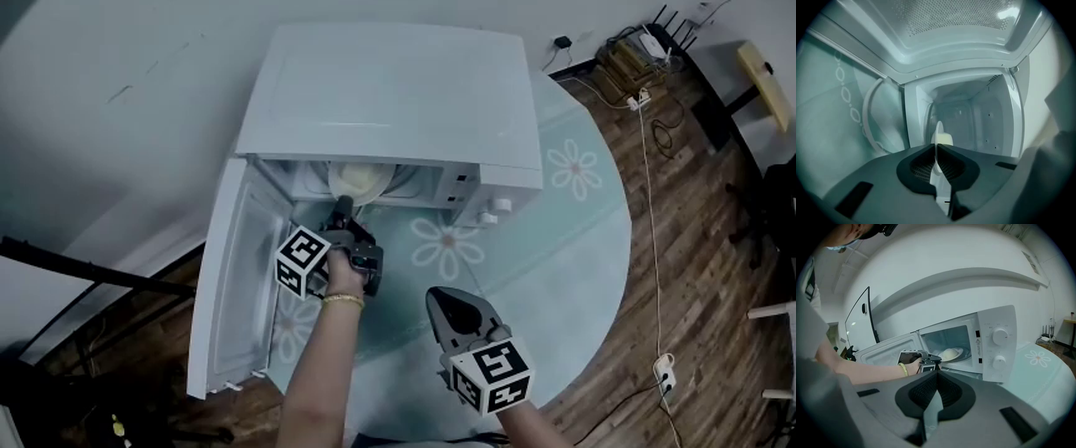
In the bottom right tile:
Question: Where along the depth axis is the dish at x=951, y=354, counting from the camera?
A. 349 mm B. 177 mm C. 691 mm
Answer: A

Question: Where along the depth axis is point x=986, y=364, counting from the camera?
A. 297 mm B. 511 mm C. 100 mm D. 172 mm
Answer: D

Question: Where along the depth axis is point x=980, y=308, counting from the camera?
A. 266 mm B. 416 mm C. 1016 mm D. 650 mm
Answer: D

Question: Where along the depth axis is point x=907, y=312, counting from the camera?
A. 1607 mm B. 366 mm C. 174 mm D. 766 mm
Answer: D

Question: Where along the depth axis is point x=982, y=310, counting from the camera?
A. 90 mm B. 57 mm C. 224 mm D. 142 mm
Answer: D

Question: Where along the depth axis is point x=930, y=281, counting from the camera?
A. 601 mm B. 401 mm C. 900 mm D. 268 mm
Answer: A

